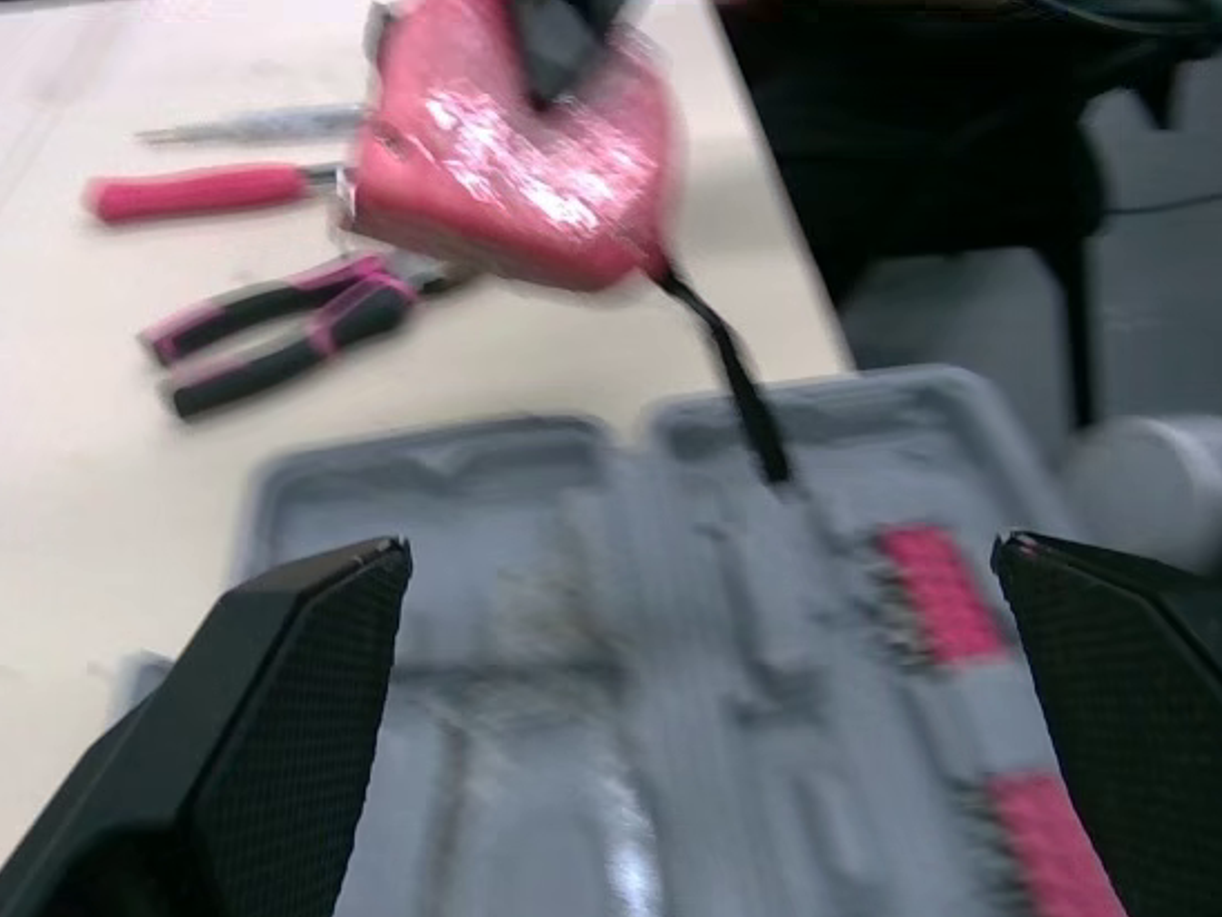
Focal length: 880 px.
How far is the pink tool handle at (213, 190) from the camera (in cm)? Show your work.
Actual span ≈ 10.8 cm
Edge pixels: (88, 203), (307, 181)
Span in the image = √((307 - 88)² + (203 - 181)²) = 220 px
Depth = focal length · actual span / span in the image = 880 · 10.8 / 220 = 43.2 cm
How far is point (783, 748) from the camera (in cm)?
22.1
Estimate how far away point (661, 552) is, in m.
0.268
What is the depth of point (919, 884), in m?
0.201
